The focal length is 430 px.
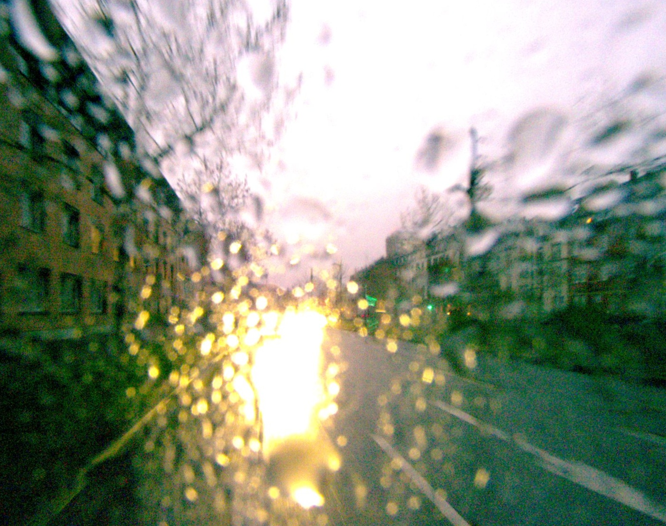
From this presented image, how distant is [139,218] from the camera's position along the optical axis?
107 feet

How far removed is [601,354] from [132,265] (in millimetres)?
29097

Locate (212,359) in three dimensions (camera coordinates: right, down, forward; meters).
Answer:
(-4.14, 3.20, 13.61)

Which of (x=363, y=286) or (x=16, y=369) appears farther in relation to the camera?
(x=363, y=286)

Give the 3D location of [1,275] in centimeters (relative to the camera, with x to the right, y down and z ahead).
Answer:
(-1234, 36, 1402)

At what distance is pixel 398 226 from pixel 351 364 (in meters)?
11.6

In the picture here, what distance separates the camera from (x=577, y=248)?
61.3 m

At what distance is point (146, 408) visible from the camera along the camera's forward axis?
6.26 meters

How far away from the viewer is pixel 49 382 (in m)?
7.75

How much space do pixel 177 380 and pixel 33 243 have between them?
1236cm

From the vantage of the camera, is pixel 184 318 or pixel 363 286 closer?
pixel 363 286

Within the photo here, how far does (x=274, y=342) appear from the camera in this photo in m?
22.2

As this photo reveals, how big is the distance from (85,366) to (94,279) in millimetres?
14310

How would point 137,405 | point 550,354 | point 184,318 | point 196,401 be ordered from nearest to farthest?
point 137,405, point 196,401, point 550,354, point 184,318

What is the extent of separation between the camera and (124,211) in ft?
29.4

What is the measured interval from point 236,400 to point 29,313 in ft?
46.4

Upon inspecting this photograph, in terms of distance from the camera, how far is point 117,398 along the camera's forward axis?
6695 mm

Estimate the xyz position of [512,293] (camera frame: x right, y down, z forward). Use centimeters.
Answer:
(2767, 545, 7420)

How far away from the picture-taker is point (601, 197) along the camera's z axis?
63.4 m

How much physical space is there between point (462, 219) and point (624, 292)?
39844 millimetres

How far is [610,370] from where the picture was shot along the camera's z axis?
1104 centimetres

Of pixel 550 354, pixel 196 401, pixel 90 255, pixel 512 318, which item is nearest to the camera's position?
pixel 196 401

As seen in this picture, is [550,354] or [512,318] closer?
[550,354]
